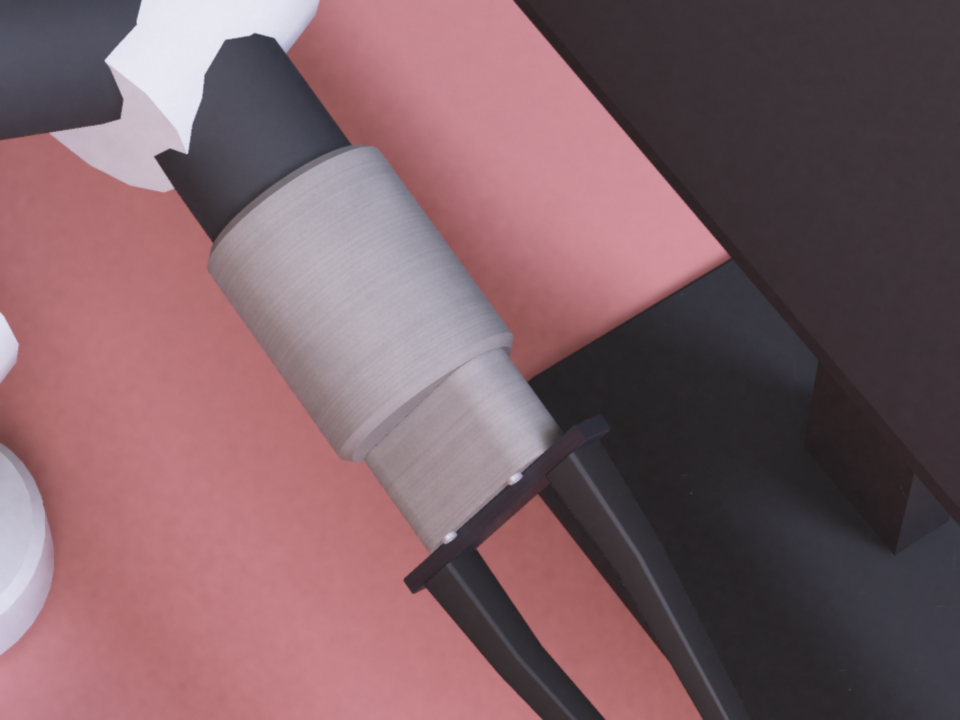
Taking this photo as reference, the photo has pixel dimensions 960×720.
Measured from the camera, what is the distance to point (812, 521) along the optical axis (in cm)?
119.4

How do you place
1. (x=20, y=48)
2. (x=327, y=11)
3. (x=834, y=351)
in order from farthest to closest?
(x=327, y=11) → (x=834, y=351) → (x=20, y=48)

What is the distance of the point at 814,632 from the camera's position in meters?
1.172

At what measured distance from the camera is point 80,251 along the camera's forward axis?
1266 mm

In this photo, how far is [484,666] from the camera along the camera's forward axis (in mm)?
1177

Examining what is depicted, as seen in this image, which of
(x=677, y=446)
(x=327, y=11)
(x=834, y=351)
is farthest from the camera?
(x=327, y=11)

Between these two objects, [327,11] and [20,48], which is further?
[327,11]

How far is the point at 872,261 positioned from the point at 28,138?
15.68 inches

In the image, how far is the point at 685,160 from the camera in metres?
1.137

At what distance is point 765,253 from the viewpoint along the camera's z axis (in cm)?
111.8

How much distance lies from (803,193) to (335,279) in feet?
0.574

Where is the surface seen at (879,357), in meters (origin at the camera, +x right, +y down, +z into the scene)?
(0.133, -0.001, 1.079)

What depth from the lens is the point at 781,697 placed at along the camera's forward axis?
1.160 m

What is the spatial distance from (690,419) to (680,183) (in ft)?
0.346

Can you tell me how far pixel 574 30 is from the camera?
1165 millimetres

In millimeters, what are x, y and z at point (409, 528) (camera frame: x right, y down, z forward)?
(-26, 63, 1205)

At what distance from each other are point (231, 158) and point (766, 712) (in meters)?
0.306

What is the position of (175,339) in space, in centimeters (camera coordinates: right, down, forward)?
(-11.7, -0.8, 124.6)

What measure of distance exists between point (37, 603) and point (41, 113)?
0.262 m

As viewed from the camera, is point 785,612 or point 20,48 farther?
point 785,612

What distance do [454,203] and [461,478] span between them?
0.307 metres

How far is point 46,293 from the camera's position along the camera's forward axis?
1.257 metres
